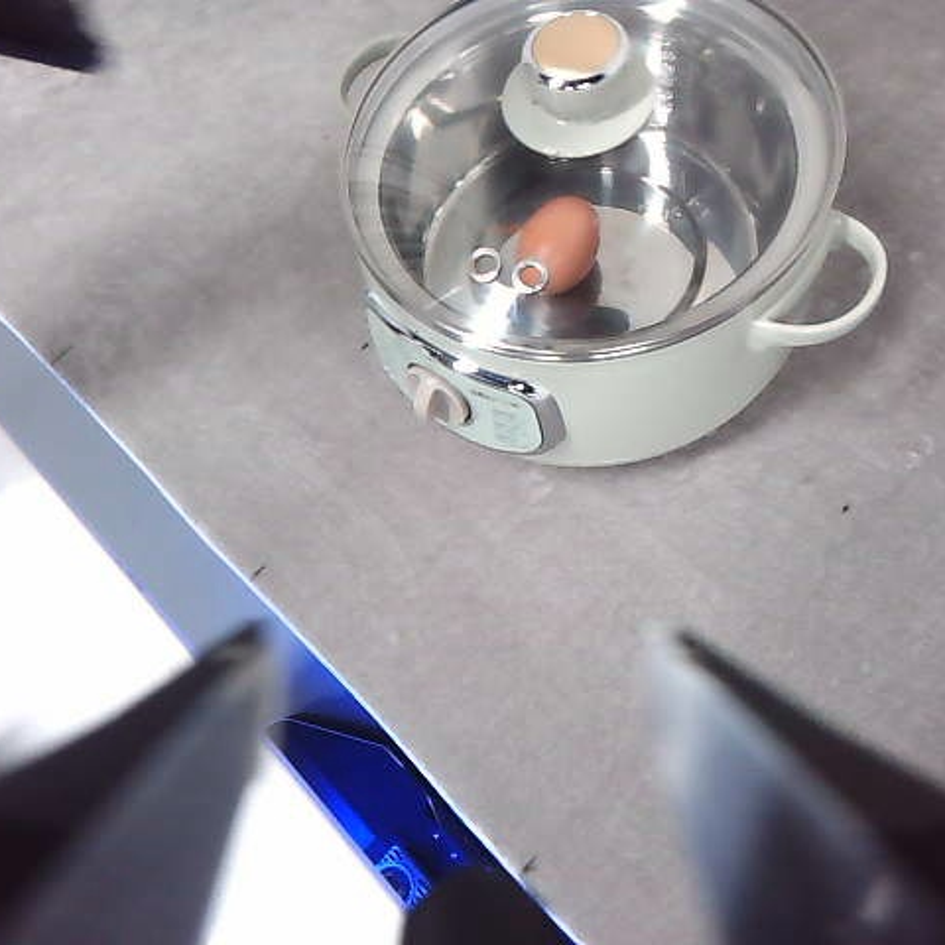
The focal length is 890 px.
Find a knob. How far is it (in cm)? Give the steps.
Position in the image: (436, 402)
Endpoints: (408, 374), (458, 424)
Span in pixels = √((458 − 408)² + (424 − 374)²) = 71 px
Physical span ≈ 3.6 cm
Depth = focal length × physical span / span in pixels = 890 × 3.6 / 71 = 45.1 cm
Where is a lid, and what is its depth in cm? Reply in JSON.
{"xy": [585, 182], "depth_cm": 53.6}
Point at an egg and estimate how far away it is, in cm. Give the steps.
Position in the image: (558, 241)
Endpoints: (553, 294), (563, 194)
Span in pixels = √((563 − 553)² + (294 − 194)²) = 100 px
Physical span ≈ 5.3 cm
Depth = focal length × physical span / span in pixels = 890 × 5.3 / 100 = 47.2 cm
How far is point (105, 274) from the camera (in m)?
0.619
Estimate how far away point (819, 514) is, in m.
0.478
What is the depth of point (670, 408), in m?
0.429
